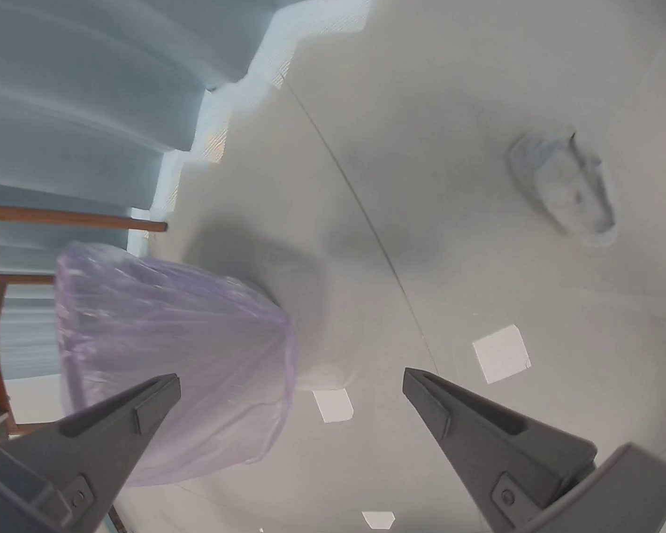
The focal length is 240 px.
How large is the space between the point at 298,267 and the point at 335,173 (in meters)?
0.127

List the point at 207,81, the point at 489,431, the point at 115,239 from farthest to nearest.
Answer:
the point at 115,239, the point at 207,81, the point at 489,431

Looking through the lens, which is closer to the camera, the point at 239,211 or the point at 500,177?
the point at 500,177

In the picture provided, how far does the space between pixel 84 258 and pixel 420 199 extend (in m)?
0.297

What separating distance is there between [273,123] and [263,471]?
1.902 ft

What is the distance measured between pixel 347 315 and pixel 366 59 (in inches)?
13.22

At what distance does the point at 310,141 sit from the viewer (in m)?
0.304

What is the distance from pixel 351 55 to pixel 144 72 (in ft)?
1.116

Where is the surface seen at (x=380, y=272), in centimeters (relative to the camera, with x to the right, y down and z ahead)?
(5.2, 0.6, 26.5)

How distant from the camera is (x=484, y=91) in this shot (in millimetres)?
208

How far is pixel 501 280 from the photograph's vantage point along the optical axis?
8.30 inches

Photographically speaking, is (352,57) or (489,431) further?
(352,57)

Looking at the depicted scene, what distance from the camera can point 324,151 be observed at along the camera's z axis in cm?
29.6

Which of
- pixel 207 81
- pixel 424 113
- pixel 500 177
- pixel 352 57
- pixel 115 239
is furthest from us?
pixel 115 239

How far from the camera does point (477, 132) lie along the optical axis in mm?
216

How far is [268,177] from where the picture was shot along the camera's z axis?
337mm

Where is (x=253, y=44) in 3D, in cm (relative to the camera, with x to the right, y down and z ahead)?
(-11.5, -36.4, 29.3)

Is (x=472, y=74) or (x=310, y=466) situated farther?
(x=310, y=466)

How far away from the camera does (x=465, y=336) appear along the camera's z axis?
22.4 centimetres

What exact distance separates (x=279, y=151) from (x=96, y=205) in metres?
0.436

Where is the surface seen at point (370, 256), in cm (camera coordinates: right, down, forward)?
(4.1, -1.1, 27.0)

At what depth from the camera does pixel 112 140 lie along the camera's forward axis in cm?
33.9

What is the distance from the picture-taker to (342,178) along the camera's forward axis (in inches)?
11.21
